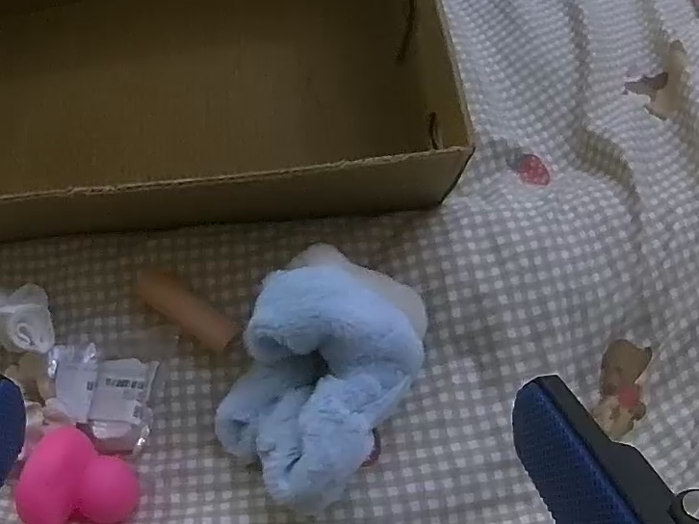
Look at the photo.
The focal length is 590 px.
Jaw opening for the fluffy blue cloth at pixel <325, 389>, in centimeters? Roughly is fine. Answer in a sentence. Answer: The width of the fluffy blue cloth at pixel <325, 389> is 6 centimeters.
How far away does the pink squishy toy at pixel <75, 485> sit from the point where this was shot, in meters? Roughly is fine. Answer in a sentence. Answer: The estimated depth of the pink squishy toy at pixel <75, 485> from the camera is 0.21 meters.
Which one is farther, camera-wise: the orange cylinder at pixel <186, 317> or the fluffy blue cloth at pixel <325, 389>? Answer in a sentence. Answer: Of the orange cylinder at pixel <186, 317> and the fluffy blue cloth at pixel <325, 389>, the one with the larger depth is the orange cylinder.
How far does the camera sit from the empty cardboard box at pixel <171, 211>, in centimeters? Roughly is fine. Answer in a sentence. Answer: The depth of the empty cardboard box at pixel <171, 211> is 26 centimeters.
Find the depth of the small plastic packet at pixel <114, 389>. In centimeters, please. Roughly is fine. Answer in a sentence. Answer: Along the camera's viewing axis, the small plastic packet at pixel <114, 389> is 25 centimeters out.
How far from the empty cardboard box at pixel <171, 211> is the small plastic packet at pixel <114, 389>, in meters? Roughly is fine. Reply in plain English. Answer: Straight-line distance, the small plastic packet at pixel <114, 389> to the empty cardboard box at pixel <171, 211>: 0.08 meters.
